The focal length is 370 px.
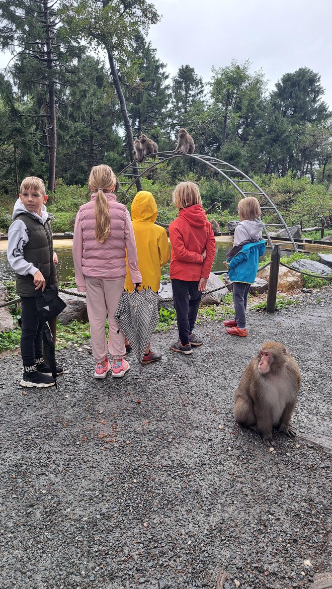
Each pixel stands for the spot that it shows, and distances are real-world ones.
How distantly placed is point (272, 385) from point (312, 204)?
62.1 feet

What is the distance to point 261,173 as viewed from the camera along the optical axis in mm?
31406

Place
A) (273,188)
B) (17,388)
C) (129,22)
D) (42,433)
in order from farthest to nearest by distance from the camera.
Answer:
(273,188) → (129,22) → (17,388) → (42,433)

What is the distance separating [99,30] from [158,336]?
14.2 meters

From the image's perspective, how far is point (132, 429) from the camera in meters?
2.42

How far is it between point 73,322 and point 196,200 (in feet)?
6.95

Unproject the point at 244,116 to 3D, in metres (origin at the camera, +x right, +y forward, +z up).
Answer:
(6.96, 32.88, 15.69)

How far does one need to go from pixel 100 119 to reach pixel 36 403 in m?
24.6

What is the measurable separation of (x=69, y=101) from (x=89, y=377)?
21.0 m

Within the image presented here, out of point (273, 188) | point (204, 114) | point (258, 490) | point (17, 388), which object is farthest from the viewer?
point (204, 114)

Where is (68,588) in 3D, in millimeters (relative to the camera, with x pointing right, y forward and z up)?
(-372, 1421, -1124)

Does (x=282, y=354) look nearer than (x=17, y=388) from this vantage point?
Yes

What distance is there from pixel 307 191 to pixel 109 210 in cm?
2151

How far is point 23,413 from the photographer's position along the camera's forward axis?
2.60 metres

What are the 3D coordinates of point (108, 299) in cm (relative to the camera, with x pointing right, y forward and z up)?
(-45, 293, -4)

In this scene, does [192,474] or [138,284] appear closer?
[192,474]

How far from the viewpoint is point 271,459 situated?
2.14 meters

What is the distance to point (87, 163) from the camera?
24.5 meters

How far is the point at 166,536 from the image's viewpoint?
1638 millimetres

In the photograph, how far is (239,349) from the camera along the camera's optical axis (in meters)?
3.84

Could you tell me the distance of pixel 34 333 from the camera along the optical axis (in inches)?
111

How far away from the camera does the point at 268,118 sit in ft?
104

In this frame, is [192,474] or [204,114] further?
[204,114]
